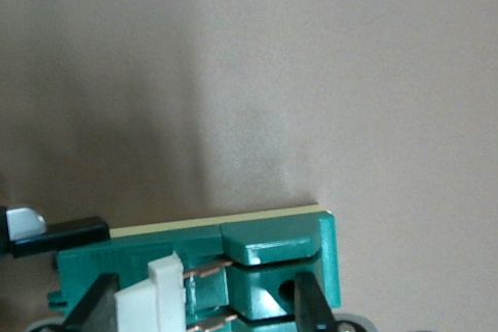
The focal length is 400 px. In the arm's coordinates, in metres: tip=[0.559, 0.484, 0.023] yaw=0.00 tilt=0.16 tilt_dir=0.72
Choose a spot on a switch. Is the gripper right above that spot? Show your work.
Switch: at (277, 246)
Where the gripper would land: (206, 293)
Gap right in the image ≈ 0.027 m
Gap up in the image ≈ 0.022 m
Image right, in the arm's axes = (cos(yaw), sin(yaw)) = (cos(0.00), sin(0.00)) = (1.000, 0.000)
Image up, in the arm's axes = (-sin(yaw), cos(yaw)) = (0.000, 1.000)
Move = gap right · image right + gap up · image up = 0.027 · (1.000, 0.000) + 0.022 · (0.000, 1.000) = (0.027, 0.022) m
New position = tip + move = (0.559, 0.484) + (0.027, 0.022) = (0.586, 0.506) m
Distance to move = √(0.027² + 0.022²) = 0.035 m
Lined up (within 0.02 m)? 0.035 ≥ 0.02, so no
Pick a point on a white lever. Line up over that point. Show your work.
White lever: at (151, 307)
Where the gripper would land: (206, 293)
Gap right in the image ≈ -0.020 m
Gap up in the image ≈ 0.003 m
Image right, in the arm's axes = (cos(yaw), sin(yaw)) = (cos(0.00), sin(0.00)) = (1.000, 0.000)
Image up, in the arm's axes = (-sin(yaw), cos(yaw)) = (0.000, 1.000)
Move = gap right · image right + gap up · image up = -0.020 · (1.000, 0.000) + 0.003 · (0.000, 1.000) = (-0.020, 0.003) m
New position = tip + move = (0.559, 0.484) + (-0.020, 0.003) = (0.539, 0.487) m
Distance to move = √((-0.020)² + 0.003²) = 0.02022 m
Lined up already (within 0.02 m)? 0.02022 ≥ 0.02, so no
